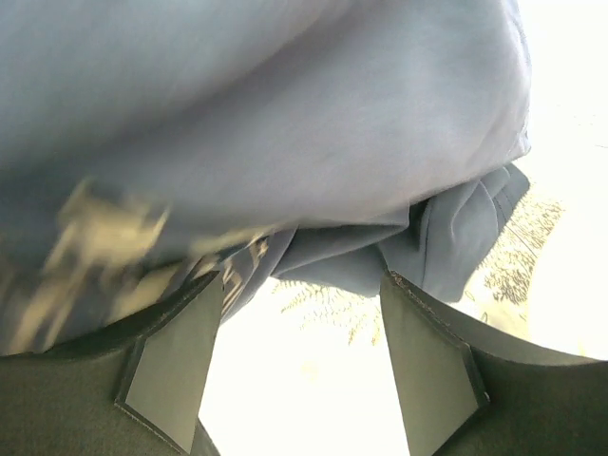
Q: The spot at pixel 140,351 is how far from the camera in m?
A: Approx. 0.076 metres.
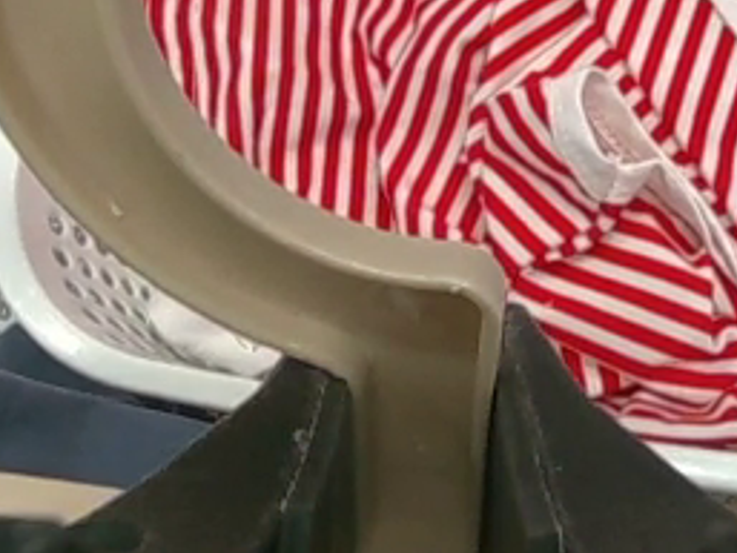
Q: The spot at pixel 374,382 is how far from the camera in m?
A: Approx. 0.114 metres.
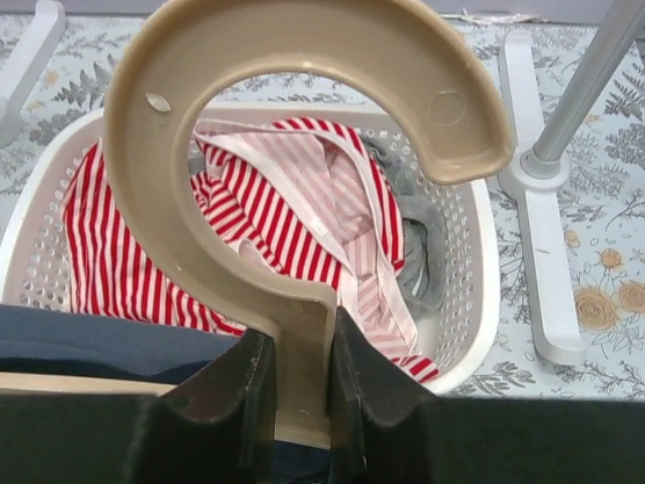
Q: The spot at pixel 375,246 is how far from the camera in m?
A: Approx. 0.356 metres.
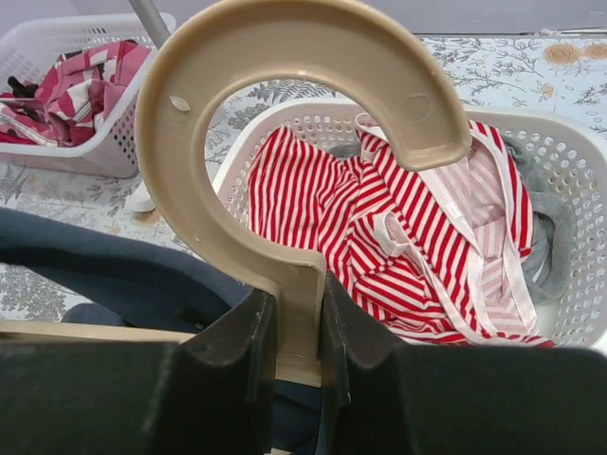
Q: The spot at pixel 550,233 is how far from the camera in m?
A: Approx. 0.344 metres.
